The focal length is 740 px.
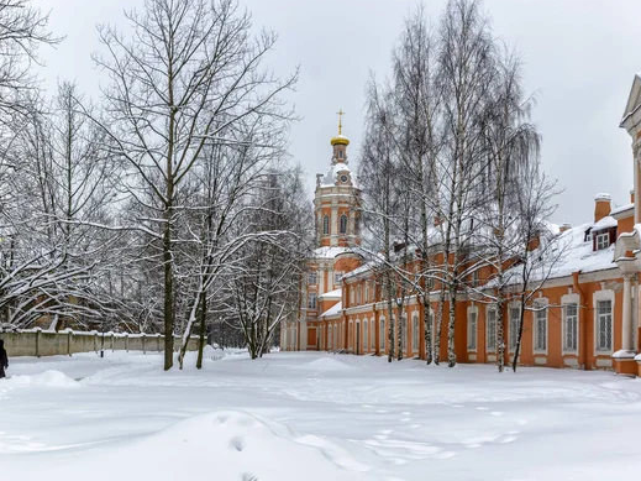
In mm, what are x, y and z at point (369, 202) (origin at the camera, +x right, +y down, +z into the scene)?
(1932, -1497, 28785)

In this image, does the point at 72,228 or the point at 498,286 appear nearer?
the point at 498,286

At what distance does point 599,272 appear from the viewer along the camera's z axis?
25.1 meters

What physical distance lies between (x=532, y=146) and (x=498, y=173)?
1.65 m

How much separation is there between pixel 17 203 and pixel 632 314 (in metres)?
19.6

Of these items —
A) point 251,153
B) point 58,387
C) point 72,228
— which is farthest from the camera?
point 72,228

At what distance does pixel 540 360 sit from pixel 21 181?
20.2 m

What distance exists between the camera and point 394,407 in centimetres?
1368

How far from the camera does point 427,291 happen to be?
25.6 metres

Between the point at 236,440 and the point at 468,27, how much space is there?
834 inches

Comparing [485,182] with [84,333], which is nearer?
[485,182]

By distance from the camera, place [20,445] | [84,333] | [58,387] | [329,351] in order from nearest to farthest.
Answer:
1. [20,445]
2. [58,387]
3. [84,333]
4. [329,351]

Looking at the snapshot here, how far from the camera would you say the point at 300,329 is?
74535mm

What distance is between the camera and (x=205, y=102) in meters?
21.4

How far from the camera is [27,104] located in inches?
626

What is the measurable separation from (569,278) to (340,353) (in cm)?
3434

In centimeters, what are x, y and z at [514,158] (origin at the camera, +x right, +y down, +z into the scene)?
(637, -268, 2419)

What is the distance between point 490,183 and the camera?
79.9 feet

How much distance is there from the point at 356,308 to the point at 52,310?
25428 millimetres

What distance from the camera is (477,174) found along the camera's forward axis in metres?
23.4

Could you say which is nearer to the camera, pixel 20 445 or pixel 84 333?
pixel 20 445

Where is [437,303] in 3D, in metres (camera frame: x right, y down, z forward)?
(6.01, 3.23, 37.70)

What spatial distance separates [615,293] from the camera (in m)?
24.5
